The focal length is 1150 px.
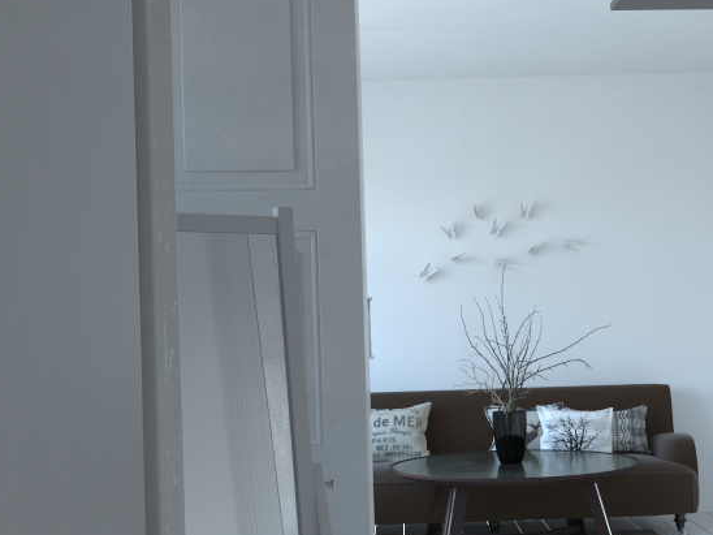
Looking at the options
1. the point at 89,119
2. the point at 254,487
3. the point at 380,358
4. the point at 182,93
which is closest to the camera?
the point at 89,119

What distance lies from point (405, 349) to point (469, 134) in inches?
56.1

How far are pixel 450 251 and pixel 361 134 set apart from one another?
375 centimetres

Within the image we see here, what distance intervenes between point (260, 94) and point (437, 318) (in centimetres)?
419

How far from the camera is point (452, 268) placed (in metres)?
7.31

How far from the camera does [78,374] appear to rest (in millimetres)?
430

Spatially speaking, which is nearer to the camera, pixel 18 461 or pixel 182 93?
pixel 18 461

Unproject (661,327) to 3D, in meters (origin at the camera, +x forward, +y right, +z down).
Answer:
(7.23, 1.94, 0.38)

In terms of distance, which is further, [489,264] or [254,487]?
[489,264]

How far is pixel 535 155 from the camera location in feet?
24.1

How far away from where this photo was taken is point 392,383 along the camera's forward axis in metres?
7.29

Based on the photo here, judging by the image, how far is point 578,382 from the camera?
7.24 meters

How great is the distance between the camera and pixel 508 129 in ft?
24.1

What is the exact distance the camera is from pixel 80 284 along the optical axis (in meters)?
0.44

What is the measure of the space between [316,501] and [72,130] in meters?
2.26

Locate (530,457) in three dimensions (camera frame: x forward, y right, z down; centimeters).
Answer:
(619, 94, 103)

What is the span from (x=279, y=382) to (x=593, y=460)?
12.1 feet

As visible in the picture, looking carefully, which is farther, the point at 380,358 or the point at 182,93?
the point at 380,358

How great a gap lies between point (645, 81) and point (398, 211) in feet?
5.86

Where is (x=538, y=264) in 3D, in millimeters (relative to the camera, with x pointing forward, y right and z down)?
(7292, 1155, -16)

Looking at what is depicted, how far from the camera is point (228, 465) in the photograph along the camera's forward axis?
2532 millimetres

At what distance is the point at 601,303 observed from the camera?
726 centimetres

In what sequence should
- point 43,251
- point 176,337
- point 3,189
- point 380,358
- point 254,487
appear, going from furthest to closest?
point 380,358
point 254,487
point 176,337
point 43,251
point 3,189
